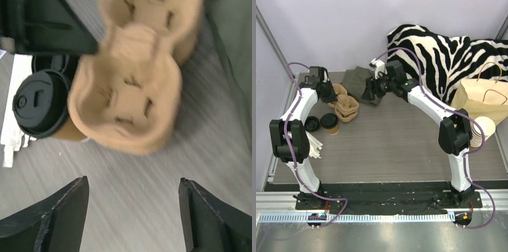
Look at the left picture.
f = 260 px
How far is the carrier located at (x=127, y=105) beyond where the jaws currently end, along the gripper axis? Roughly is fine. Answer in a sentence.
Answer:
To be level with the carrier located at (x=127, y=105), the gripper must still advance 15 cm.
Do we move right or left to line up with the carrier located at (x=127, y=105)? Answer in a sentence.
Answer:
Measured against the claw, the carrier located at (x=127, y=105) lies left.
